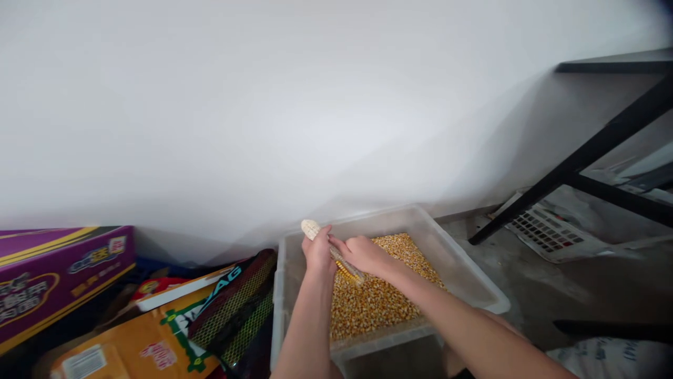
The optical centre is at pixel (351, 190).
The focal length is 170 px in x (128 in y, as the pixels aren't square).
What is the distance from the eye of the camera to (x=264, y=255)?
54.8cm

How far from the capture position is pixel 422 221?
0.587 m

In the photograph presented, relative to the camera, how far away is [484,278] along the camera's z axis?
389mm

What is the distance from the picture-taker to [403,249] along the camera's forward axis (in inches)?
27.63

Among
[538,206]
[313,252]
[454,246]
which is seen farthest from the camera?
[538,206]

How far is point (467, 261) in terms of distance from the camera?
1.407 feet

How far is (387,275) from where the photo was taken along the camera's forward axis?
10.93 inches

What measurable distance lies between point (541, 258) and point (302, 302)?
99.1 centimetres

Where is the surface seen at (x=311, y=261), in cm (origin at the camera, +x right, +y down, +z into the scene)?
(-7.0, 16.7, 29.4)

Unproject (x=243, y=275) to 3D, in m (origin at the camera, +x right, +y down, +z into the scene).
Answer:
(-0.308, 0.326, 0.478)

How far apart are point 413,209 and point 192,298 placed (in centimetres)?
70.7

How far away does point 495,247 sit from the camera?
2.435ft

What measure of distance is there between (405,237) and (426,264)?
0.152 meters

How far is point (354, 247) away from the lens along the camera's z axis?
319 mm

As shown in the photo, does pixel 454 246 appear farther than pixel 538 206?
No

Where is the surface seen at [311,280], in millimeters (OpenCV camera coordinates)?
(-64, 195, 269)

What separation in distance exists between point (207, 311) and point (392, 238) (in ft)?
2.101

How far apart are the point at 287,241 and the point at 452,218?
0.821 metres

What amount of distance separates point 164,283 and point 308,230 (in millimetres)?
490

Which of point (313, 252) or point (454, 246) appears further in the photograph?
point (454, 246)

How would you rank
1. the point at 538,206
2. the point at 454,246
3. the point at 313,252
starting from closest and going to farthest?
the point at 313,252, the point at 454,246, the point at 538,206

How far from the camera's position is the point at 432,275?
2.000ft
